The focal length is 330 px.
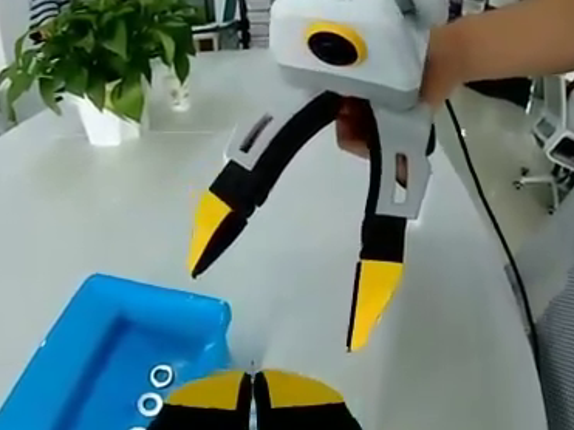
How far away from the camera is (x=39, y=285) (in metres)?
0.27

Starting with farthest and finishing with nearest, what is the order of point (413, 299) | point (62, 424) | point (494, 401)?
point (413, 299)
point (494, 401)
point (62, 424)

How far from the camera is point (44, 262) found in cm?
29.8

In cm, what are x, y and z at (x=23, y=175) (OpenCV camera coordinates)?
(-50.1, -8.1, 47.7)

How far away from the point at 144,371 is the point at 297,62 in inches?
9.11

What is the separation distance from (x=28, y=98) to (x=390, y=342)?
2.59m

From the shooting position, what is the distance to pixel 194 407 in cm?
7.7

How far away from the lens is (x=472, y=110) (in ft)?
11.03

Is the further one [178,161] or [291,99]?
[178,161]

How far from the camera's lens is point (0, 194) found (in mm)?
421

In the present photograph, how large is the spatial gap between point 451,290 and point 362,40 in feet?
0.83

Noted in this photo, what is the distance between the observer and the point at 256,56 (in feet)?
4.39

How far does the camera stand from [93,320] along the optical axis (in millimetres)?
217

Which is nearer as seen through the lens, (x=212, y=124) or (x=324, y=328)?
(x=324, y=328)

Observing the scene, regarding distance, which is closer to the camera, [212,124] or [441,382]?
[441,382]

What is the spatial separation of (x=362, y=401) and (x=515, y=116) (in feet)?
15.34

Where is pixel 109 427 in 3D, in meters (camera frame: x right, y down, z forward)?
(-0.120, 0.149, 0.167)

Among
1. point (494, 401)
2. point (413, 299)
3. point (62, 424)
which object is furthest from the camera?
point (413, 299)

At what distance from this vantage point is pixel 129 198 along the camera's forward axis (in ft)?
1.32

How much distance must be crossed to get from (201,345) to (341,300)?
12.4 centimetres

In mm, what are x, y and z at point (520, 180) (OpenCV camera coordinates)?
(1795, -272, 2022)

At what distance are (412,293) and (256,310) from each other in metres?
0.14

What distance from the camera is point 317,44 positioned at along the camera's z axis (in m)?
0.13
